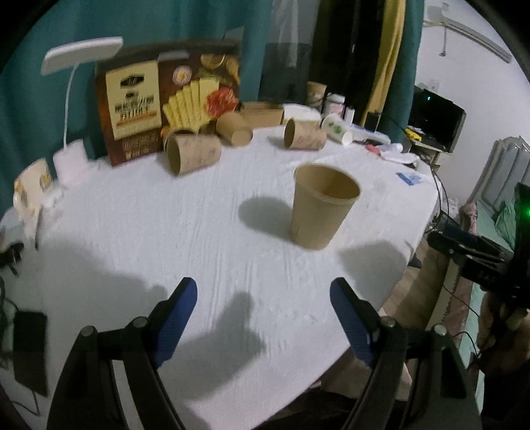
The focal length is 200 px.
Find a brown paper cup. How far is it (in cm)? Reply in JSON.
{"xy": [326, 187], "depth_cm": 23.8}
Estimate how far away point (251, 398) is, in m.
0.12
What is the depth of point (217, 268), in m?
0.21
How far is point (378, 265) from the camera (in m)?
0.23
